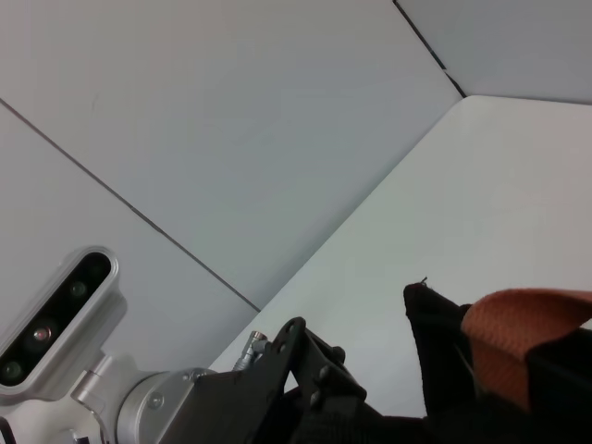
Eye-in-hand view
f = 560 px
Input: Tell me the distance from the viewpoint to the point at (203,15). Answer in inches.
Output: Around 25.2 in.
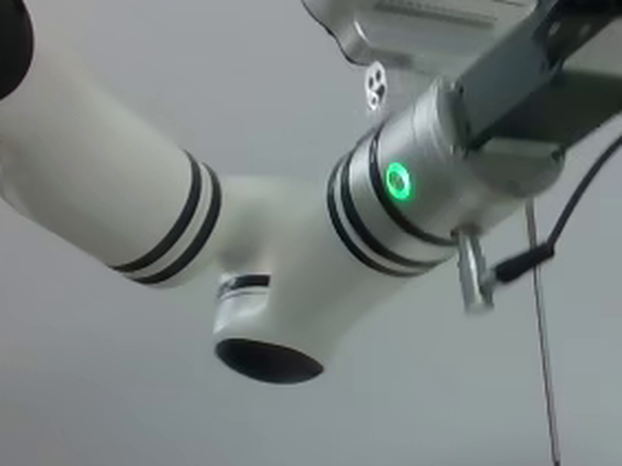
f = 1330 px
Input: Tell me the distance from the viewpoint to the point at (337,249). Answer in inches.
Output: Around 21.2 in.
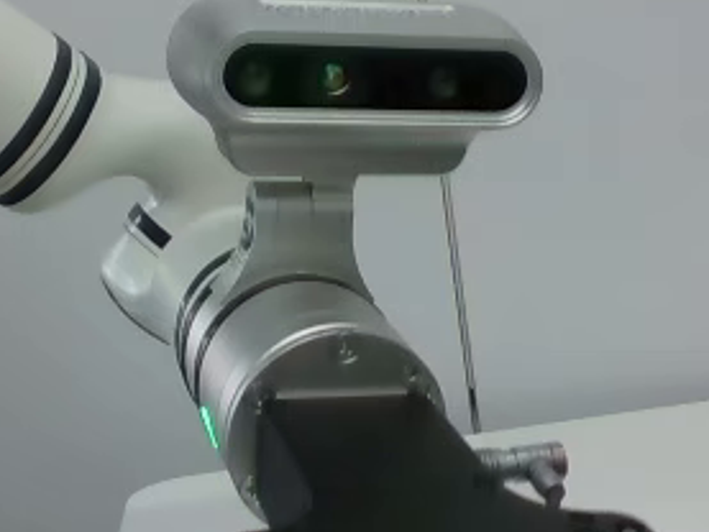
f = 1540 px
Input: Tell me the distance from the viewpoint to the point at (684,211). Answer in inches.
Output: Around 33.3 in.
